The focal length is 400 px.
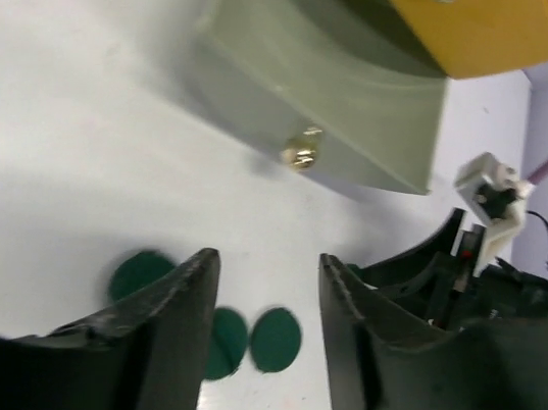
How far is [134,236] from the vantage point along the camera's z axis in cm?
25.0

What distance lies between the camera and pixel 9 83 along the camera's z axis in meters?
0.206

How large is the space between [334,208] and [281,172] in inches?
2.94

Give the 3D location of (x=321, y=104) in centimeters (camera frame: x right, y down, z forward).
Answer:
(3.9, -8.2, 32.8)

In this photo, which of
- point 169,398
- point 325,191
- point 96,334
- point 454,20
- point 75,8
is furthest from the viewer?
point 325,191

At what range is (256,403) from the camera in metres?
0.319

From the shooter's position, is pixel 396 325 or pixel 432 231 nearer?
pixel 396 325

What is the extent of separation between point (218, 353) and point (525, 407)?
281 millimetres

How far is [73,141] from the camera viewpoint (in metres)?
0.226

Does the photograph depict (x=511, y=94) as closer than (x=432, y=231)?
No

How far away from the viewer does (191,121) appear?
27.5 centimetres

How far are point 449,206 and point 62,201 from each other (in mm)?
476

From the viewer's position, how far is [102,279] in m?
0.238

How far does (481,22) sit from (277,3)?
13.8cm

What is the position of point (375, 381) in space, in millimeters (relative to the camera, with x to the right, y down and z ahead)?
(16, 28, 61)

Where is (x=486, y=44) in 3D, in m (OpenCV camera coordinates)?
(0.148, -0.112, 0.277)

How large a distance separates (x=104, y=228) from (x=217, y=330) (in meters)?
0.109

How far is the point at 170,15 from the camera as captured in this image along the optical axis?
0.263 metres

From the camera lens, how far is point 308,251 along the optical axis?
0.355 meters

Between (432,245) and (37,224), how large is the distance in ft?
0.952

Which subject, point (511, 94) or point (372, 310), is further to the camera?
point (511, 94)

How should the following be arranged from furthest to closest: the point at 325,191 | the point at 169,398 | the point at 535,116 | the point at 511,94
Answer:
1. the point at 535,116
2. the point at 511,94
3. the point at 325,191
4. the point at 169,398

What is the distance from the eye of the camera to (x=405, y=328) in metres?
0.076
